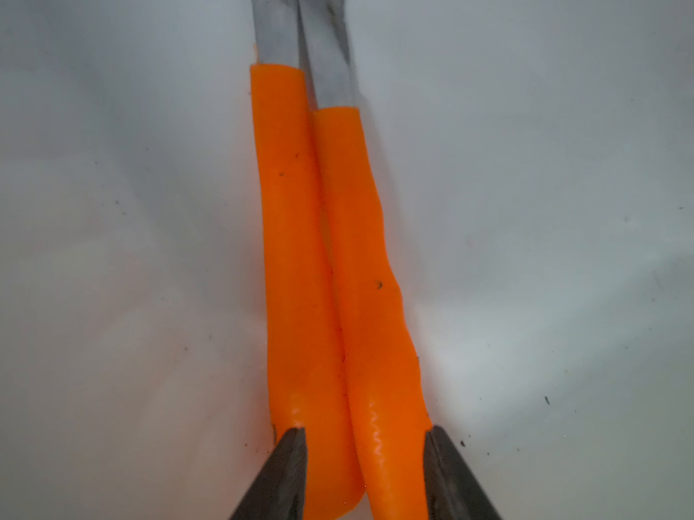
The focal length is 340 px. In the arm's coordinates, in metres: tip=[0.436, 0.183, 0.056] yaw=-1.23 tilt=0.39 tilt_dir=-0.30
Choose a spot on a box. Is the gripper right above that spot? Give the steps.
Box: at (571, 214)
Spot straight below the gripper: (344, 377)
Offset right in the picture ≈ 0.093 m
Offset up in the picture ≈ 0.058 m
Picture right, in the arm's axes = (cos(yaw), sin(yaw)) = (cos(-1.23), sin(-1.23)) = (0.334, -0.942)
Picture up, in the arm's axes = (-sin(yaw), cos(yaw)) = (0.942, 0.334)
Move = offset right × picture right + offset up × picture up = 0.093 × (0.334, -0.942) + 0.058 × (0.942, 0.334) = (0.086, -0.068) m
Target = tip + move = (0.436, 0.183) + (0.086, -0.068) = (0.522, 0.115) m
Distance to move = √(0.086² + (-0.068)²) = 0.110 m
Lined up (within 0.02 m)? 0.110 ≥ 0.02, so no
